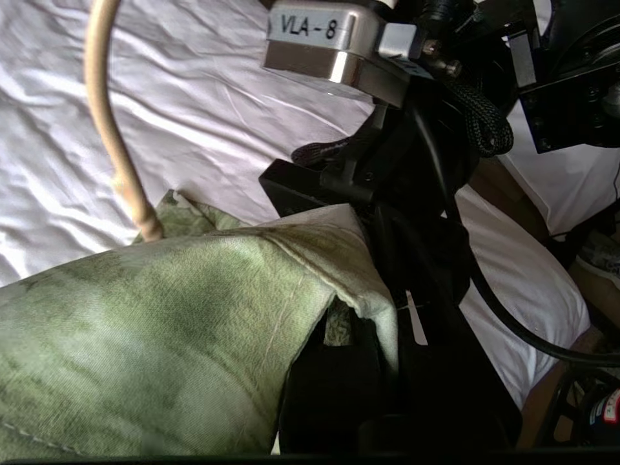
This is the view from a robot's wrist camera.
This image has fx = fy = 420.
Is the point at column 75, row 184 more than 0.37 metres from where the picture was taken?
Yes

How far back from the lens is the point at column 209, row 27? Round it.
0.69 metres, roughly.

Which has the larger depth value, the point at column 603, row 246 or the point at column 173, row 57?
That would be the point at column 603, row 246.

Tell me the distance from the camera to the point at column 529, row 236. Round it.
I'd say 0.62 metres.

what depth is the point at column 48, row 108 at
Round it.
Roughly 0.56 metres from the viewpoint.

Please compute the straight-line distance between the point at column 173, row 57 and the point at column 603, row 246. Round it.
roughly 1.41 metres

Need depth of the point at column 497, row 338 from the camera. Round it.
It's about 0.51 metres away.

